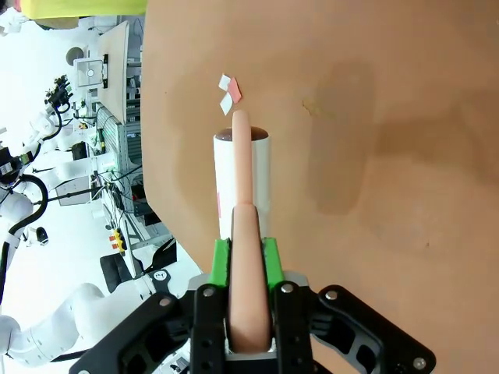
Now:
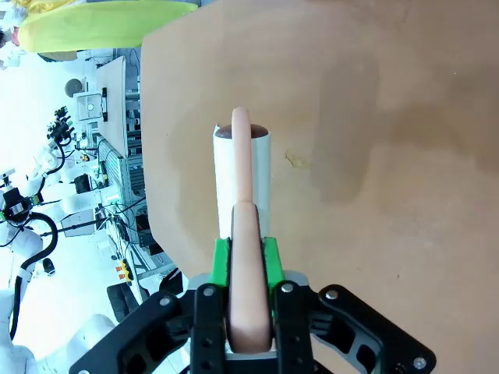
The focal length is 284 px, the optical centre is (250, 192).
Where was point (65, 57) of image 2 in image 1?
[66, 25]
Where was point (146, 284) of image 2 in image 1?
[139, 255]
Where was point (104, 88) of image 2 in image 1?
[106, 54]
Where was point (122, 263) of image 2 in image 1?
[115, 233]
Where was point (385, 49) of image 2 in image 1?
out of view
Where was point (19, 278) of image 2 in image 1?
[6, 244]
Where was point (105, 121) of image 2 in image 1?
[105, 87]
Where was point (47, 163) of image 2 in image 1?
[44, 129]
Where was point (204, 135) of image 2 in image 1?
[209, 92]
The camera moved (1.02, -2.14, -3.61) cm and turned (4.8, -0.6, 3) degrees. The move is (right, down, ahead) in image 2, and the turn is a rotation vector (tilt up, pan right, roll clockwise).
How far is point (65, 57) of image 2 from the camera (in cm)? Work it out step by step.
Match in image 1: (66, 25)
Lens distortion: too large to triangulate
Estimated depth ≈ 324.6 cm
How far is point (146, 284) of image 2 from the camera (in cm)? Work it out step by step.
Match in image 1: (139, 255)
Lens distortion: too large to triangulate
Estimated depth ≈ 224.5 cm
